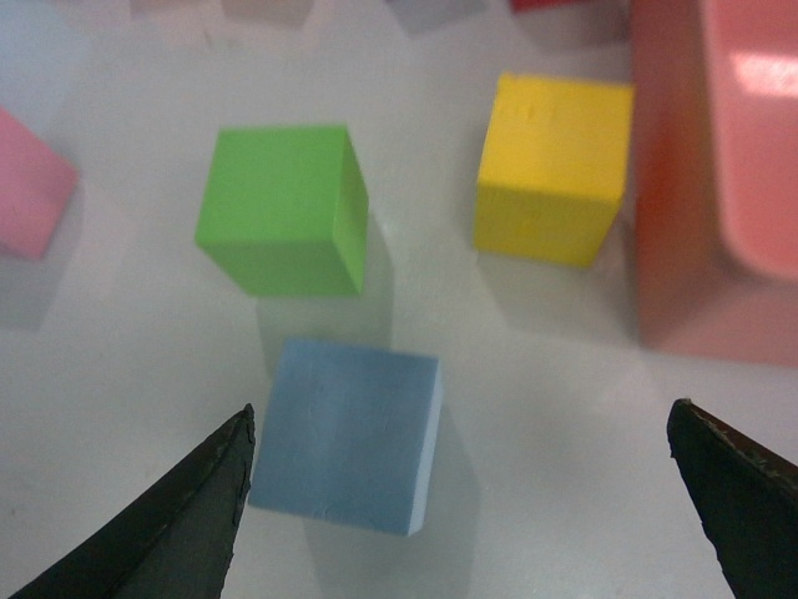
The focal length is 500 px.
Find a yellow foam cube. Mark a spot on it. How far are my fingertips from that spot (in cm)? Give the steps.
Where the fingertips would meet: pixel (438, 417), depth: about 10.0 cm
Yellow foam cube: pixel (552, 169), depth: about 20.6 cm
Ahead = object depth - fingertip depth = 20.6 - 10.0 = 10.6 cm
Right of the fingertips: about 5.6 cm
Down from the fingertips: about -7.9 cm
Total distance = sqrt(ahead^2 + right^2 + down^2) = sqrt(10.6^2 + 5.6^2 + (-7.9)^2) = 14.4 cm
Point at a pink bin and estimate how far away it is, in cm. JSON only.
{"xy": [716, 61], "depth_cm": 16.2}
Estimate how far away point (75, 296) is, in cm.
28.4
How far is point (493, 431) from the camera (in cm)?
23.3
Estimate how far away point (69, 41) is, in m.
0.366
